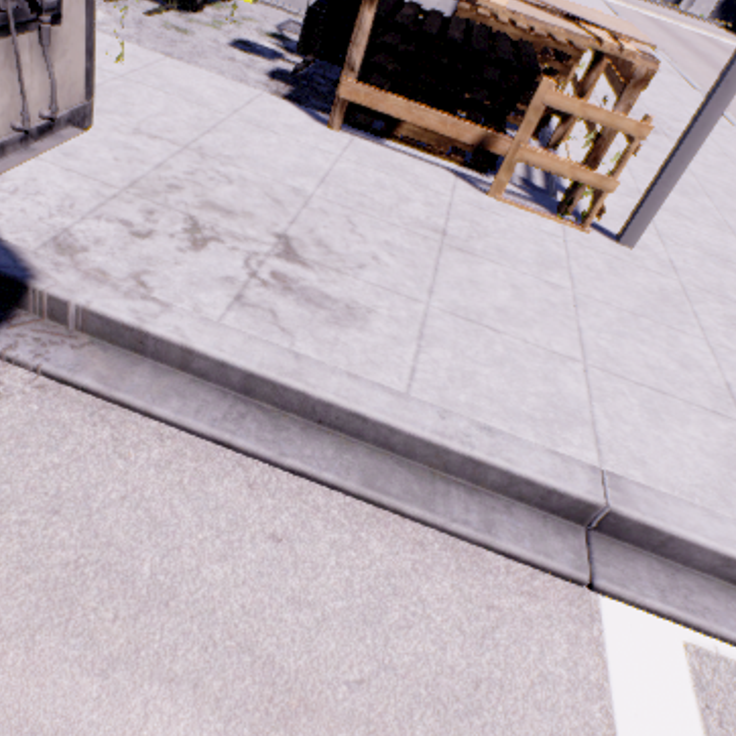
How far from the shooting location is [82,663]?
2322 mm

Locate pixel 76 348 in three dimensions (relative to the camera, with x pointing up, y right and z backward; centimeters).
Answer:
(11, -172, -366)

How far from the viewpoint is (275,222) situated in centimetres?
539

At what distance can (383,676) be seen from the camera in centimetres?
276

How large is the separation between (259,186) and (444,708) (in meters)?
4.57

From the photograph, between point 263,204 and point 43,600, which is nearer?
point 43,600

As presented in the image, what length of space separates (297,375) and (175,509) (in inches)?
43.8

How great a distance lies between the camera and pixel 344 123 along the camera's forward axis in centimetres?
811

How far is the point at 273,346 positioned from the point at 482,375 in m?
1.47

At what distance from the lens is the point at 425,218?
6506 mm

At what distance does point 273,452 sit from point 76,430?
1.06 meters

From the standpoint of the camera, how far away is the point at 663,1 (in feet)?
233

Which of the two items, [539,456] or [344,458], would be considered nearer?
[344,458]

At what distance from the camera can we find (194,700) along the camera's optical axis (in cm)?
237

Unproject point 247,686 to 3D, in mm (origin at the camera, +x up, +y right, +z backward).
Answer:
(-1305, -497, -2498)

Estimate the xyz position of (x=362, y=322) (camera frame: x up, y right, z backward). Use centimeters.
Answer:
(29, -6, -458)

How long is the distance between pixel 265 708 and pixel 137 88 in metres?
6.48

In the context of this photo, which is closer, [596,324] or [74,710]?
[74,710]

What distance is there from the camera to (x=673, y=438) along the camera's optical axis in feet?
15.4

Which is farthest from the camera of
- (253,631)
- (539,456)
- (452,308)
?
(452,308)

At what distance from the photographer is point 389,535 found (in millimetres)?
3441

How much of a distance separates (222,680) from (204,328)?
2.08 m

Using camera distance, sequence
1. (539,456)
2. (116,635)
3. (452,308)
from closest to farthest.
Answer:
(116,635) → (539,456) → (452,308)
